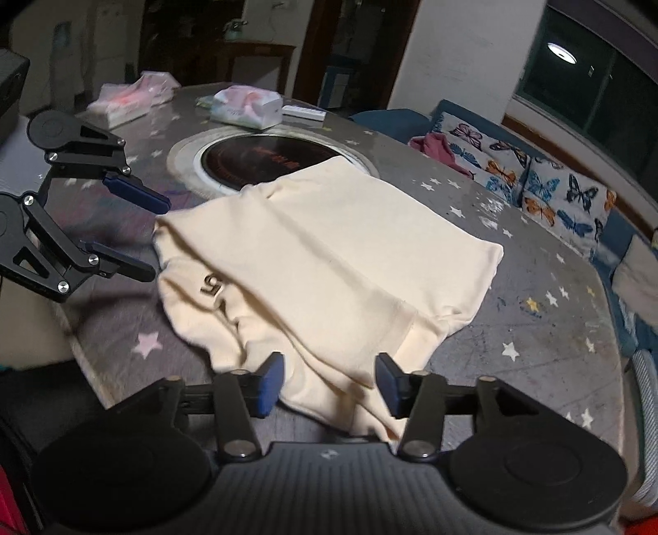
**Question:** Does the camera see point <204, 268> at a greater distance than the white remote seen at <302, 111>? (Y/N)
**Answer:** N

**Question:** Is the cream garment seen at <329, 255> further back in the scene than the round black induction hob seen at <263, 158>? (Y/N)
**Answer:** N

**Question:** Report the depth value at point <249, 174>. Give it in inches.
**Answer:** Somewhere near 15.1 inches.

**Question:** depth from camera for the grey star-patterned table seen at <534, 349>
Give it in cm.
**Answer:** It's roughly 26.5 centimeters from the lens.

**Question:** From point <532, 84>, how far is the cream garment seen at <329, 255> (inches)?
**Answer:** 107.9 inches or so.

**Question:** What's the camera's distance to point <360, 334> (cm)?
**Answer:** About 20.3 centimeters.

